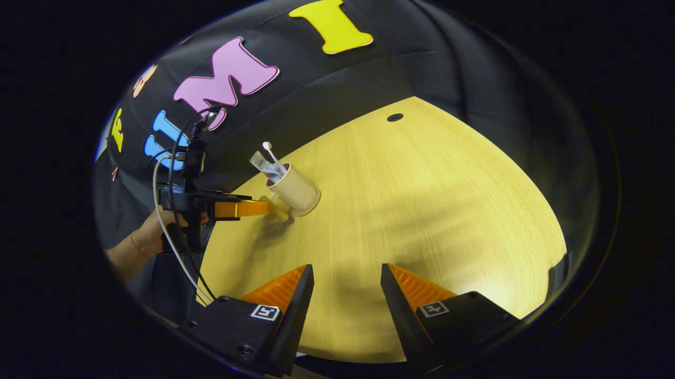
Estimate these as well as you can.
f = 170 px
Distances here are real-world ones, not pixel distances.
The point at <432, 255> and the point at <307, 78> sit about 60.6 centimetres from each other.
The point at <335, 295> and the point at <252, 111> sit about 64.2 centimetres from each other.
The point at <347, 292> and the point at <475, 189> sit about 26.0 centimetres from each other.
From the look of it, the point at <432, 255> is 18.1 centimetres from the camera.
The point at <307, 78> is more remote from the camera than the point at <335, 295> by 20.8 centimetres.
The camera is separated from the point at <347, 292> by 20.7 centimetres.
From the lens, the point at <252, 111> is about 47.5 centimetres away.
Of the point at <475, 189> and the point at <313, 83>, nearest the camera position is the point at <475, 189>.
